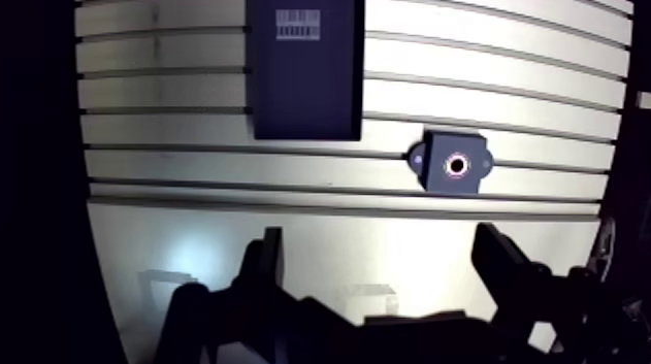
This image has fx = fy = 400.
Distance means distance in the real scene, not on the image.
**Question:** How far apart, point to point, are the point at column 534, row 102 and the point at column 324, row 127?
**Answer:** Estimated: 11.4 inches.

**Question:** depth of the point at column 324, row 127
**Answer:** It's roughly 18.8 inches from the lens.

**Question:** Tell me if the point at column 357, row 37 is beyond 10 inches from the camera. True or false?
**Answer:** true

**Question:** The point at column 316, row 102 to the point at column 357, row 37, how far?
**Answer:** That's roughly 3.6 inches.

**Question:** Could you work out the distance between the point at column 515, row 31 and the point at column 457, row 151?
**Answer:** 7.0 inches or so.

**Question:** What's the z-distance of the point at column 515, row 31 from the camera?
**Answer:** Estimated at 17.5 inches.

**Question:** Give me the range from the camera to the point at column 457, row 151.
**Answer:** 18.6 inches, roughly.

